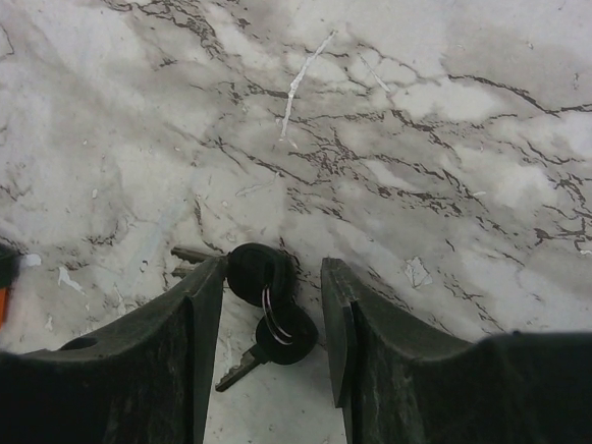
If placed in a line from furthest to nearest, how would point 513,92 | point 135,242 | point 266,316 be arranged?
point 135,242, point 266,316, point 513,92

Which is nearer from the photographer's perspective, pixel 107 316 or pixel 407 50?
pixel 407 50

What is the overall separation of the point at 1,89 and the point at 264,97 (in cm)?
13.4

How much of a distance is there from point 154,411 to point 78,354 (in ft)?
0.052

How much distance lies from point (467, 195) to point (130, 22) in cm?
15.3

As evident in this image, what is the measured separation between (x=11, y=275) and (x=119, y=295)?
0.205ft

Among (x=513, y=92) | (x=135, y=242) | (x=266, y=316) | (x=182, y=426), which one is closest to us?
(x=182, y=426)

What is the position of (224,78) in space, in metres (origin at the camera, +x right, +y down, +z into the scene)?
(-0.029, -0.057, 0.160)

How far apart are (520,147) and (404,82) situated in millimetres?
45

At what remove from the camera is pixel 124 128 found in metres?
0.173

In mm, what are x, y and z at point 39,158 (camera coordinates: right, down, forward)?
(-122, -30, 186)

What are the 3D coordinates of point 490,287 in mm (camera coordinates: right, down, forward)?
(69, 23, 142)

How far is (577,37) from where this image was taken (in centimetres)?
12.9

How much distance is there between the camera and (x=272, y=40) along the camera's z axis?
153mm

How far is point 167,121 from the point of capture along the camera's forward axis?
0.168 metres

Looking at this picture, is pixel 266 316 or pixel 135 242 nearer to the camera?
pixel 266 316

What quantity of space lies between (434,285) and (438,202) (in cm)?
3.0

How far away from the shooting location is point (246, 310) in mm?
166

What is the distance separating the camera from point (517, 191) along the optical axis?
0.449 feet

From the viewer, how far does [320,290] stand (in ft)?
0.516

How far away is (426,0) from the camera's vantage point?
0.454ft

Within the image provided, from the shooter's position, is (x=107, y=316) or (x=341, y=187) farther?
(x=107, y=316)

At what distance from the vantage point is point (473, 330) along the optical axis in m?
0.145
